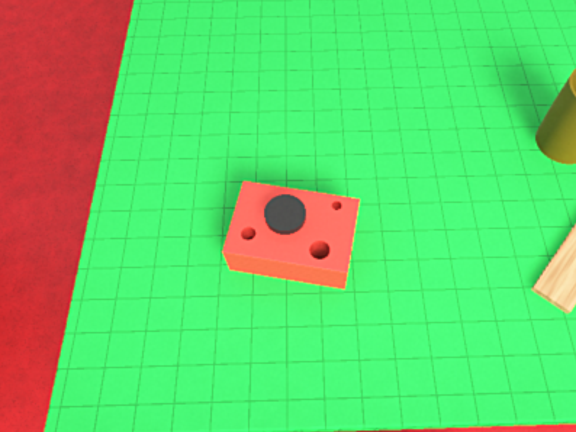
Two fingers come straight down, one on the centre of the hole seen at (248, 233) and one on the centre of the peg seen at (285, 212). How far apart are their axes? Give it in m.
0.033
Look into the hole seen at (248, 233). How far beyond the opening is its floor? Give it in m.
0.018
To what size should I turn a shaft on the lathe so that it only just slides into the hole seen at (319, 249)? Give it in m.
0.017
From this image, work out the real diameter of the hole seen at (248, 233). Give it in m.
0.012
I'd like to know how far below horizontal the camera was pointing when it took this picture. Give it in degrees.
60
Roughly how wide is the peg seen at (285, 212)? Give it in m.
0.034
